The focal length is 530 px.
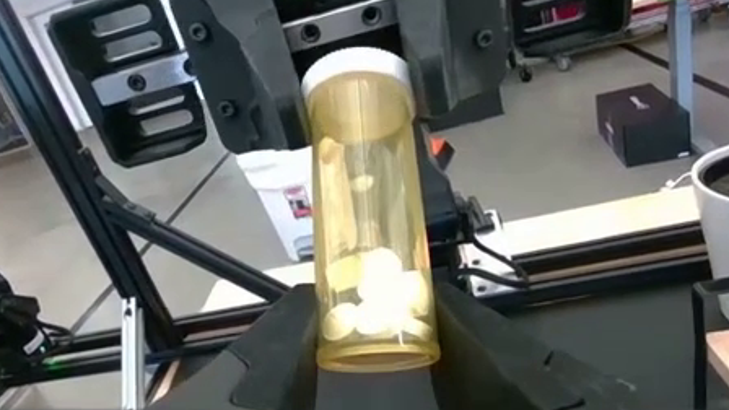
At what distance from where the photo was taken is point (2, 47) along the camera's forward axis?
1.640ft

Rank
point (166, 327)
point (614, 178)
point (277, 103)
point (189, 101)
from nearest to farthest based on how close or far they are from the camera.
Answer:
point (277, 103) < point (189, 101) < point (166, 327) < point (614, 178)

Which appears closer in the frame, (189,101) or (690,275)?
(189,101)

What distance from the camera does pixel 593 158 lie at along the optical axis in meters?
2.766

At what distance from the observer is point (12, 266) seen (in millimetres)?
3512

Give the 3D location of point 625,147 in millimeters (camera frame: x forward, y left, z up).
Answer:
(2597, -1226, 272)

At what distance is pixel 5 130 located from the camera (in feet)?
13.463

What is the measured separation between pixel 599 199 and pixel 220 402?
8.431 ft

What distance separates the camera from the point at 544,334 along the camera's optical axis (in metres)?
0.542

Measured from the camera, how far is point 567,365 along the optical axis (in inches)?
2.79

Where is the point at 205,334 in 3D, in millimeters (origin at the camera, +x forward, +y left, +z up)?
(680, 211, -172)

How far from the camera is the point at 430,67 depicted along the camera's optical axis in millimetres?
117

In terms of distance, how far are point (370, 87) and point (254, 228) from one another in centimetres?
294.1

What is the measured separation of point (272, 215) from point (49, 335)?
1.802 meters

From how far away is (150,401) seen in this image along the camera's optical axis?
606 mm

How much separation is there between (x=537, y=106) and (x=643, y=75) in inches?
26.16

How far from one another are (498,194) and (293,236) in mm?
1040

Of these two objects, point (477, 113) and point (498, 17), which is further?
point (477, 113)

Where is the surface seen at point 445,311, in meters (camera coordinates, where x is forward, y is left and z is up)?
(0.092, -0.014, -0.018)

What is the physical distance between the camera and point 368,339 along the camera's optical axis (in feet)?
0.303

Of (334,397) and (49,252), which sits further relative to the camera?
(49,252)

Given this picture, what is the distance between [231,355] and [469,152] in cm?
330.1

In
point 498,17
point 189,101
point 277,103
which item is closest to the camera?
point 277,103
